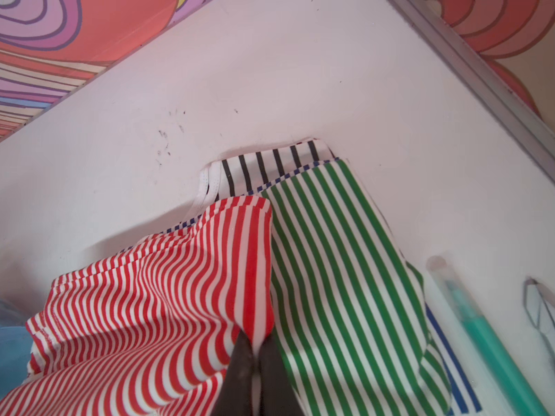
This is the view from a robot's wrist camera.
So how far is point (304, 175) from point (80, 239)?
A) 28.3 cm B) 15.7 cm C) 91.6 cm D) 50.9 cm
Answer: A) 28.3 cm
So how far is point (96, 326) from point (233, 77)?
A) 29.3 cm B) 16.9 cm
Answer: A) 29.3 cm
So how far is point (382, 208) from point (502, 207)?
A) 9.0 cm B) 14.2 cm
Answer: A) 9.0 cm
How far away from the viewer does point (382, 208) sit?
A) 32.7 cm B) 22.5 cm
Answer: B) 22.5 cm
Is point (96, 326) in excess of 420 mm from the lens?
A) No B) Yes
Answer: A) No
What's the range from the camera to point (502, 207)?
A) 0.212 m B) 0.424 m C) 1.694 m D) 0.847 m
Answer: A) 0.212 m
